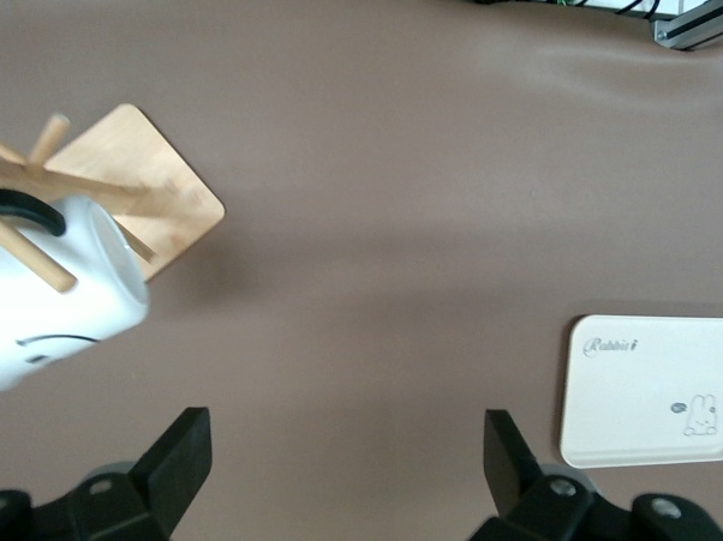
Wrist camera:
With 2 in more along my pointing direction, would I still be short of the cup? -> Yes
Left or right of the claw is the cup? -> Left
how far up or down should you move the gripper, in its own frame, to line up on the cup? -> Up 0.8 in
